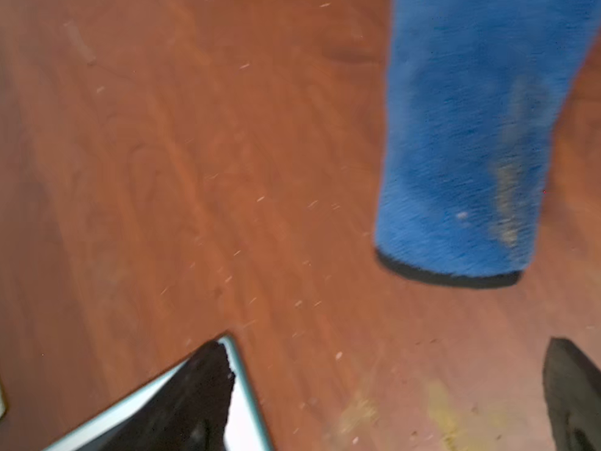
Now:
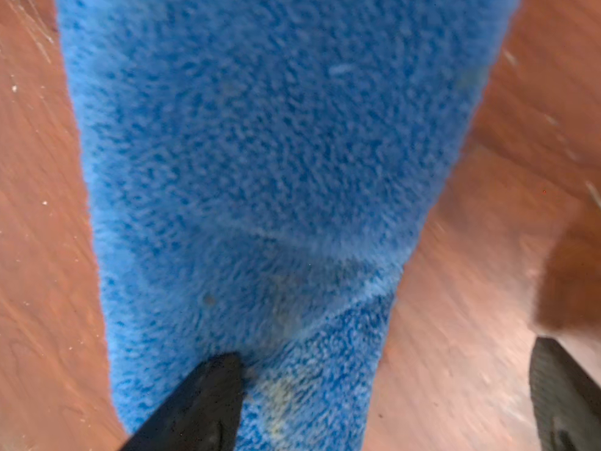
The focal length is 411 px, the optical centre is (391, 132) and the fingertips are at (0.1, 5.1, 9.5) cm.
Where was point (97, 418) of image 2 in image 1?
[212, 236]
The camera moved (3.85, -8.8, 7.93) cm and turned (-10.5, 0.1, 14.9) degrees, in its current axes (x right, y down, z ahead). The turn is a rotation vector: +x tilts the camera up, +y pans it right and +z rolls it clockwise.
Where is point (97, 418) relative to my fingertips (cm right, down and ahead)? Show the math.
Same point in image 1: (212, 236)
Lens distortion: small
Without the rotation = (212, 236) rotated by (10.5, -0.1, -14.9) degrees = (240, 200)
Disparity in y = 200 − 418 = -218 px
Pixels from centre = 200 − 132 = 68 px
Depth = (focal length × move down − pixels from centre × move ahead) ÷ disparity = (411 × (-8.8) − 68 × 7.93) ÷ (-218) = (-3616.8 − 539.24) ÷ (-218) = -4156.04 ÷ (-218) = 19.1 cm
Right of the camera ≈ -13.6 cm
Down from the camera ≈ 12.4 cm
From the fingertips = (right, down, depth) − fingertips = (-13.6, 12.4, 19.1) − (0.1, 5.1, 9.5) = (-13.7, 7.3, 9.6) cm
Between the fingers? no
